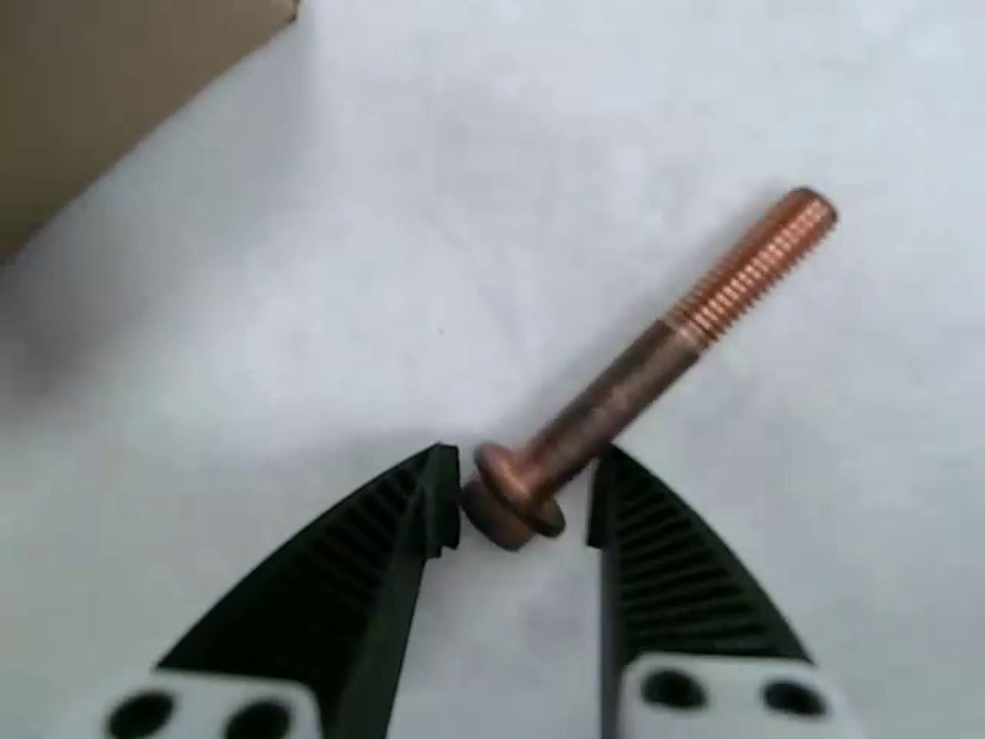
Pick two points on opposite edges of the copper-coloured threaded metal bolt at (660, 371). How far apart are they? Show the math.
Real size ≈ 8.0 cm
Endpoints: (476, 524), (828, 233)
Apparent size = √((828 − 476)² + (524 − 233)²) = 457 px
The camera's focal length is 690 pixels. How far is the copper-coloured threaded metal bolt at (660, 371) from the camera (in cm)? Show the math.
Depth = focal length × real size ÷ apparent size = 690 × 8.0 ÷ 457 = 12.1 cm
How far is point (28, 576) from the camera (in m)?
0.142
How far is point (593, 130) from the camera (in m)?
0.113
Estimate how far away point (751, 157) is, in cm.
11.4
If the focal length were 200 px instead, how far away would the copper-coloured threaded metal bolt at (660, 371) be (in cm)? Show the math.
Depth = focal length × real size ÷ apparent size = 200 × 8.0 ÷ 457 = 3.5 cm
